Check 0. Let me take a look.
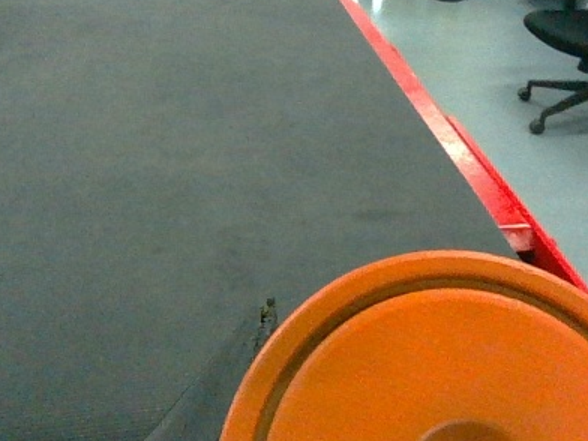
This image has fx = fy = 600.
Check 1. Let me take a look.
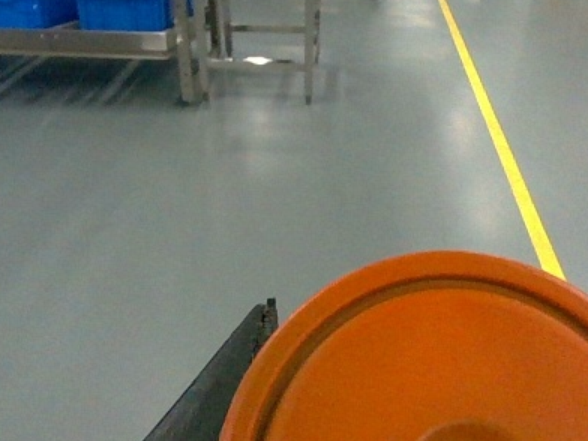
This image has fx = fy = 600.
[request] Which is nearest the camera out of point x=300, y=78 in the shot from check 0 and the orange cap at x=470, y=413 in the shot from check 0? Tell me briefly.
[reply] The orange cap at x=470, y=413 in the shot from check 0 is closest.
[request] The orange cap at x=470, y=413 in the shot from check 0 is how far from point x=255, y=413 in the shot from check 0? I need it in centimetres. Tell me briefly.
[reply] Approximately 2.5 centimetres.
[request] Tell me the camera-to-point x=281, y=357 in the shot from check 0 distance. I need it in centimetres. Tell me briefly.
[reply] 7.5 centimetres, roughly.
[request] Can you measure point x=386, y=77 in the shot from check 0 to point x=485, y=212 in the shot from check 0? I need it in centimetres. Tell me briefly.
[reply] I get 33.9 centimetres.
